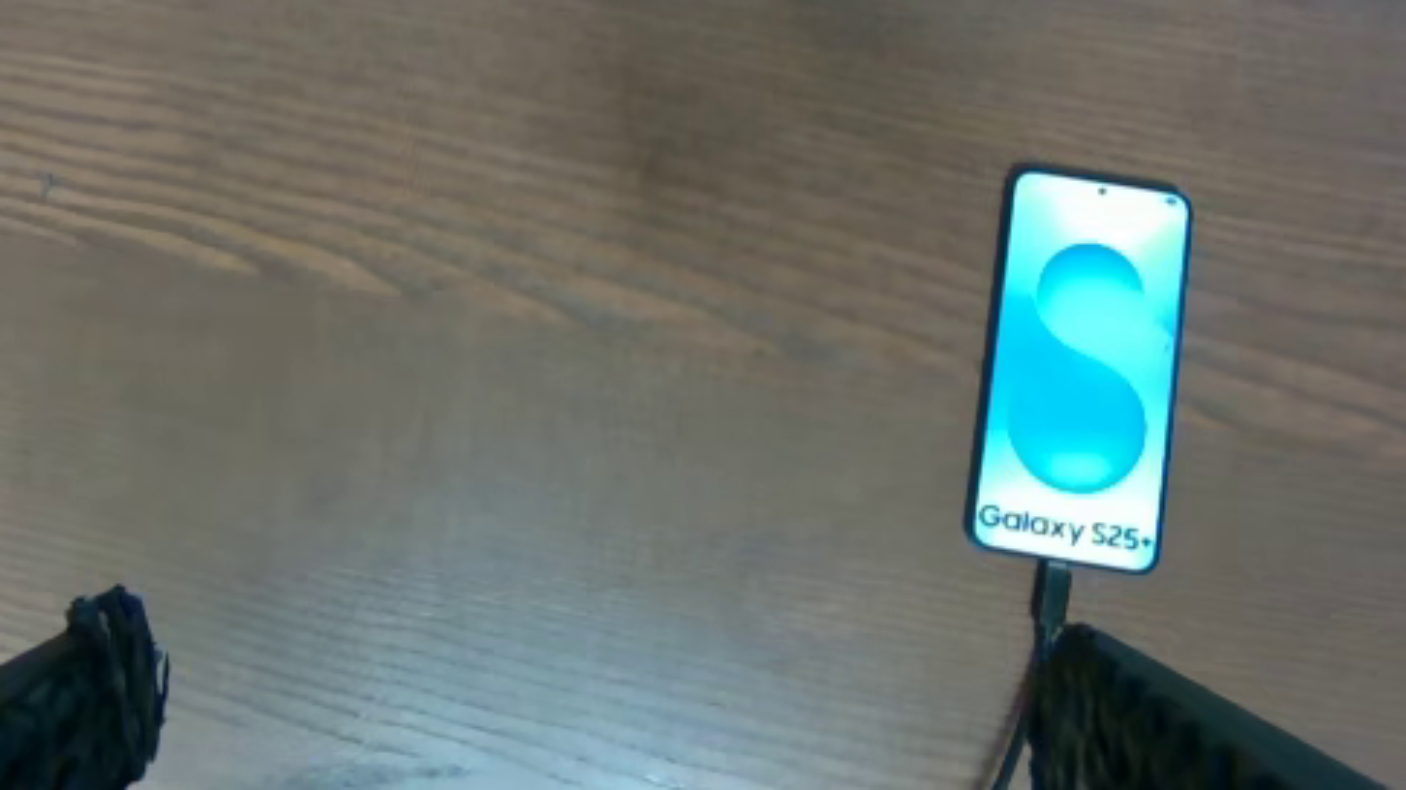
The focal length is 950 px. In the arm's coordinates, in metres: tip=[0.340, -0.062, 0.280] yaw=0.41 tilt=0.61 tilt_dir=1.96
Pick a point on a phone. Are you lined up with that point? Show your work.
Phone: pixel (1087, 309)
Spot straight below the gripper: (581, 539)
Error right in the picture ≈ 0.205 m
Error up in the picture ≈ 0.094 m
Picture right, in the arm's axes = (cos(yaw), sin(yaw)) = (cos(0.41), sin(0.41)) = (0.917, 0.399)
Picture up, in the arm's axes = (-sin(yaw), cos(yaw)) = (-0.399, 0.917)
Move = error right * picture right + error up * picture up = 0.205 * (0.917, 0.399) + 0.094 * (-0.399, 0.917) = (0.150, 0.168) m
Goal = tip + move = (0.340, -0.062) + (0.150, 0.168) = (0.490, 0.106) m
Distance to move = sqrt(0.150^2 + 0.168^2) = 0.225 m
Lined up (within 0.02 m)? 0.225 >= 0.02, so no
